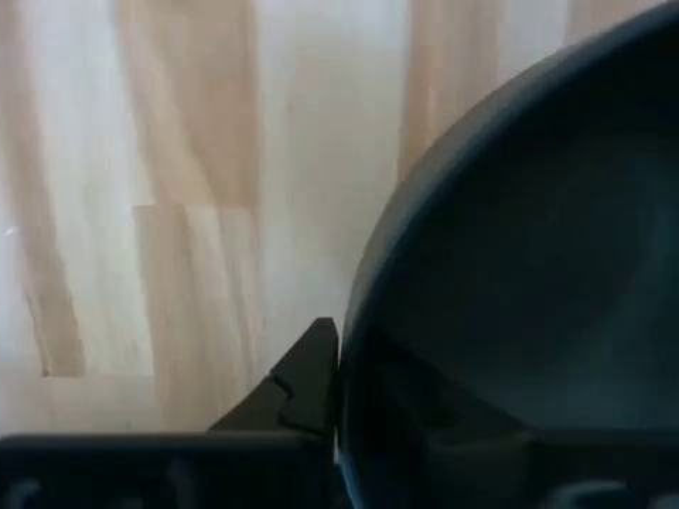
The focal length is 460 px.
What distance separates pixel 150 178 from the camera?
138 millimetres

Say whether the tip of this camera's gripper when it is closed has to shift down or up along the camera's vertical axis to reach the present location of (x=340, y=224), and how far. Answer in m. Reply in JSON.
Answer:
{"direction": "up", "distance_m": 0.030}

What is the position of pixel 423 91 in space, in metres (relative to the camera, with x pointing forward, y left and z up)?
(0.139, -0.025, 0.048)

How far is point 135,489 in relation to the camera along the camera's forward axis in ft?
0.11

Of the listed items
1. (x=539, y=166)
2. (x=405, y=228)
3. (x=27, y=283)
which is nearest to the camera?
(x=405, y=228)

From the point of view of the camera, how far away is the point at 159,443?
0.03m

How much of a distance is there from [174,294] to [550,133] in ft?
0.40

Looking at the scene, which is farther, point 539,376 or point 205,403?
point 205,403

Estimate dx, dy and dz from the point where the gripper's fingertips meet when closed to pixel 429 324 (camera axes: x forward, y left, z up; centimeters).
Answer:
(1.0, -2.2, 0.3)

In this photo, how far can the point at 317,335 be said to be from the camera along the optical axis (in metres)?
0.10

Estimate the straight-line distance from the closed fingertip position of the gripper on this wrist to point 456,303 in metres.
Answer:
0.03

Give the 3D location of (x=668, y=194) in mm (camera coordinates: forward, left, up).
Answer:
(123, -83, 15)

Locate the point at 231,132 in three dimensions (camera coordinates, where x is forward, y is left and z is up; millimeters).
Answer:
(137, 33, 37)

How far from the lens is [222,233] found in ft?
0.48

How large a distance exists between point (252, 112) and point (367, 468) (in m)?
0.10

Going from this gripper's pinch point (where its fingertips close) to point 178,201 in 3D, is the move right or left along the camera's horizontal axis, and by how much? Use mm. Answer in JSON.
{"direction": "left", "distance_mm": 51}

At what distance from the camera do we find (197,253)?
0.486 feet

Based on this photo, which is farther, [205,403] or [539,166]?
[205,403]

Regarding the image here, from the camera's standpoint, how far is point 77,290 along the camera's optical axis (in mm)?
148

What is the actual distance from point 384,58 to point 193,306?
100 mm

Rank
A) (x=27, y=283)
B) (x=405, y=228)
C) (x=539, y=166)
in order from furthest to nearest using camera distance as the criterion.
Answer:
1. (x=27, y=283)
2. (x=539, y=166)
3. (x=405, y=228)

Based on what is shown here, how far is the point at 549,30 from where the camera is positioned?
0.14 m

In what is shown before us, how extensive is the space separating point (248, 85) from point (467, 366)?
0.331ft

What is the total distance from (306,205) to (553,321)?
7.9cm

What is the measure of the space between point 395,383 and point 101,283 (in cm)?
11.7

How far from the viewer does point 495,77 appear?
5.51 inches

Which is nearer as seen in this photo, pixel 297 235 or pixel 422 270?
pixel 422 270
